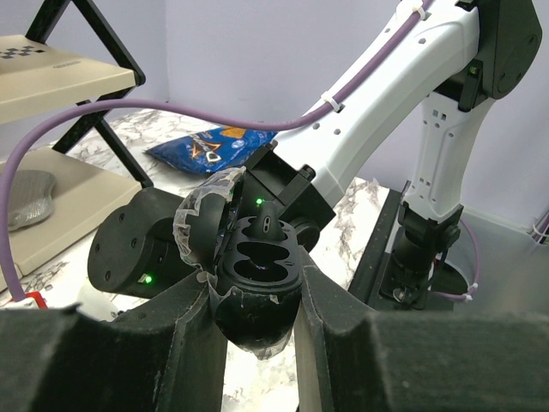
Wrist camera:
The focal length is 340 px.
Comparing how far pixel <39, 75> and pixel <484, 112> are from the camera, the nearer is pixel <484, 112>.
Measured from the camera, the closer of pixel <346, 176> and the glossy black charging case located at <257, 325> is the glossy black charging case located at <257, 325>.
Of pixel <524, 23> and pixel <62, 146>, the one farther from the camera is pixel <62, 146>.
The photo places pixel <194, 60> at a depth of 93.3 centimetres.
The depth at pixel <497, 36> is 25.8 centimetres.
